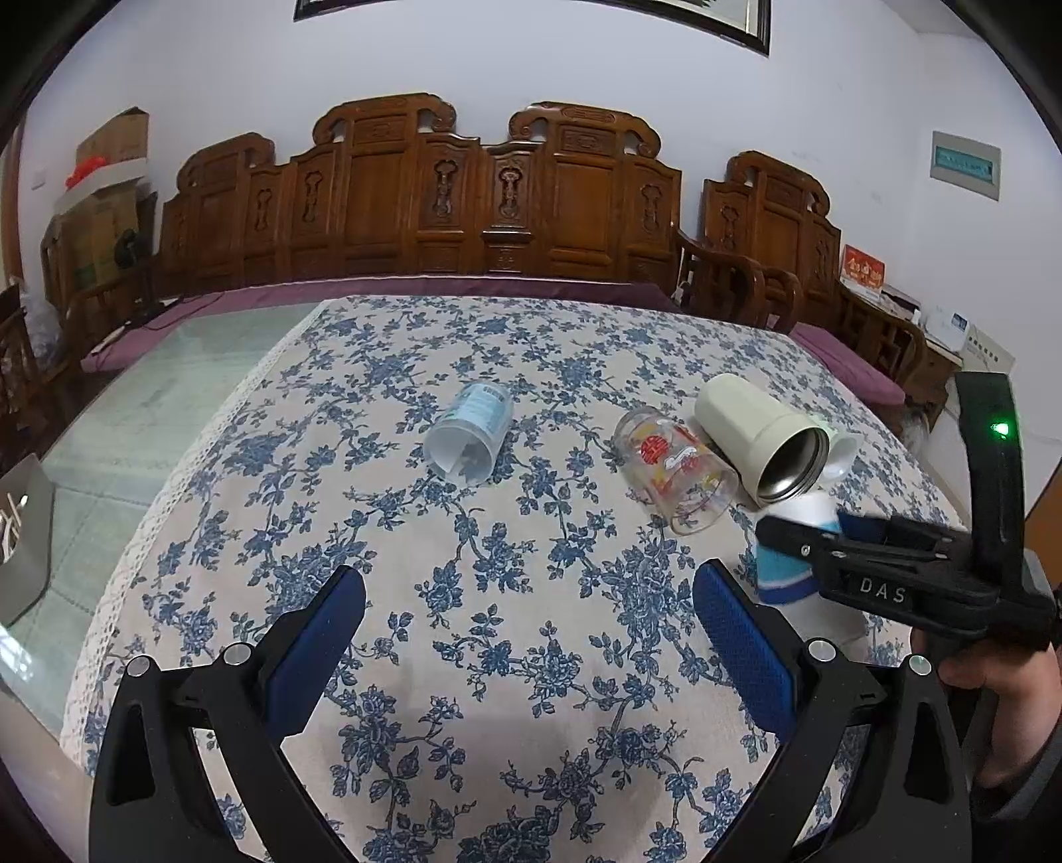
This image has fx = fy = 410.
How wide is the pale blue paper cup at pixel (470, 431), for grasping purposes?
~54 mm
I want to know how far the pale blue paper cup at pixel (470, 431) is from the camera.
~302 mm
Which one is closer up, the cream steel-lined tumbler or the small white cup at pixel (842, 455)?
the cream steel-lined tumbler
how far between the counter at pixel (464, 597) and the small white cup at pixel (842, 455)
~420 mm
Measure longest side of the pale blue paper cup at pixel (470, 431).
~89 mm
